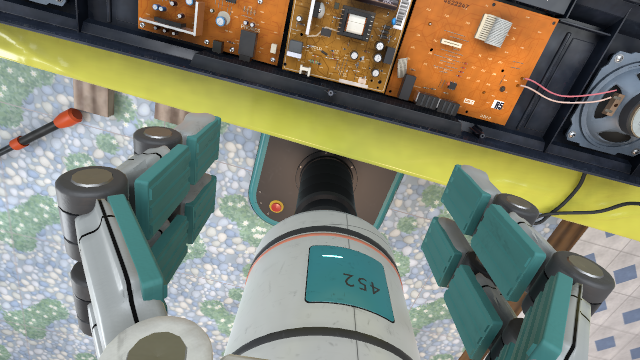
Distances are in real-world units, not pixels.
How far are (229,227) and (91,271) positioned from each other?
1.401 meters

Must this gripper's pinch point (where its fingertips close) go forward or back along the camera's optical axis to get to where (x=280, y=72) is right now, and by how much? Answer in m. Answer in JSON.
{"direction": "forward", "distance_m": 0.253}

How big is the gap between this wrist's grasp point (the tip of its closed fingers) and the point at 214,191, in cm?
5.3

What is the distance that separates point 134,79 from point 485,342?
479 mm

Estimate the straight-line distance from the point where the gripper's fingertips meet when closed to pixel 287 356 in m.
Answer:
0.291

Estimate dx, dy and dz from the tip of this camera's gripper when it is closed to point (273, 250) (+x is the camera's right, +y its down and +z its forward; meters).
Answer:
(-0.083, 0.111, 0.420)

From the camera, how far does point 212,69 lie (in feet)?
1.262

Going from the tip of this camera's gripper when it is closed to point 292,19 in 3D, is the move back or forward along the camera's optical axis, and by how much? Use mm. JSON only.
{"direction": "forward", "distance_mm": 223}

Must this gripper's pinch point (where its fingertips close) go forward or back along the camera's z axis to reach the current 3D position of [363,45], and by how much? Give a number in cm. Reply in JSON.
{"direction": "forward", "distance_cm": 23.3}

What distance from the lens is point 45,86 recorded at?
1.169 metres

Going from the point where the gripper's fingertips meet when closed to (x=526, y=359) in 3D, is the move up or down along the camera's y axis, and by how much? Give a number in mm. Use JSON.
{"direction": "down", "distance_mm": 29}

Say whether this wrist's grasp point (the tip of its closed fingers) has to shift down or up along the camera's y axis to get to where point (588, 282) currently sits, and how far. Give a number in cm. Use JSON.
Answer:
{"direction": "down", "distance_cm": 1.9}

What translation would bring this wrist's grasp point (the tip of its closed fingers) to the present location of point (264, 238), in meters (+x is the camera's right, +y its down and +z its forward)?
(-0.111, 0.105, 0.499)

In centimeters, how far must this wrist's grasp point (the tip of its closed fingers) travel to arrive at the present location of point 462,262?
6.2

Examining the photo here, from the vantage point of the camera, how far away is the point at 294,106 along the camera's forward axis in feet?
1.474

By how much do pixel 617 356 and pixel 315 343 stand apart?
6.957 feet

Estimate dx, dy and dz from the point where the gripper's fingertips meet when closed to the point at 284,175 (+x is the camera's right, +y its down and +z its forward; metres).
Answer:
(-0.117, -0.022, 0.926)

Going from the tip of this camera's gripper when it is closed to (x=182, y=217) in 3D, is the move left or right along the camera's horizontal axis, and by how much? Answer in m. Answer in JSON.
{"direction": "left", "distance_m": 0.054}

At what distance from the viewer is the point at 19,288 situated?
1.603 metres

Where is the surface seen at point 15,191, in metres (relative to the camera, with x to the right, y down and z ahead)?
(-1.229, 0.046, 1.363)
